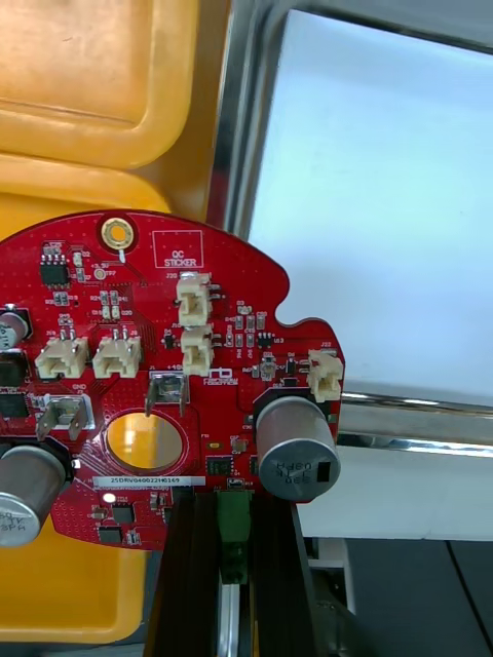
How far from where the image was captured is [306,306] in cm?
25.6

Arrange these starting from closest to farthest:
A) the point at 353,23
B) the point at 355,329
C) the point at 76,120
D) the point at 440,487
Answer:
the point at 76,120, the point at 353,23, the point at 355,329, the point at 440,487

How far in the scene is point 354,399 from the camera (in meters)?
0.281

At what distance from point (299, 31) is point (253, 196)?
0.271 feet

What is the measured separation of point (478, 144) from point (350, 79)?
0.083m

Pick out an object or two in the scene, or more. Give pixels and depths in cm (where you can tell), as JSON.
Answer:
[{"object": "round red circuit board", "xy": [164, 371]}, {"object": "metal tray", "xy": [241, 155], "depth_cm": 21.0}]

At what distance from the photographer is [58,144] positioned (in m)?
0.152

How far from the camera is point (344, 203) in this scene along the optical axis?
0.233m

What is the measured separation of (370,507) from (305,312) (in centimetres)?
19.4

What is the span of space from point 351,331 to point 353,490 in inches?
5.79

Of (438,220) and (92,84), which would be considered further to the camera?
(438,220)

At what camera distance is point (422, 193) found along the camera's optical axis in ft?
0.768

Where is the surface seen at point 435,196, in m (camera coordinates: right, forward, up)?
(0.117, 0.235, 0.072)

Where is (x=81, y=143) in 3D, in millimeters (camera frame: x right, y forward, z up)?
(-59, 153, 67)

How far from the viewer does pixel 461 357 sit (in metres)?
0.281

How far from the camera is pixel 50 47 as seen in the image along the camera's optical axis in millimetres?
194

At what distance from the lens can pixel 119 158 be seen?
15.6cm

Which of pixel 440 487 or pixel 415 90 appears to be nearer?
pixel 415 90
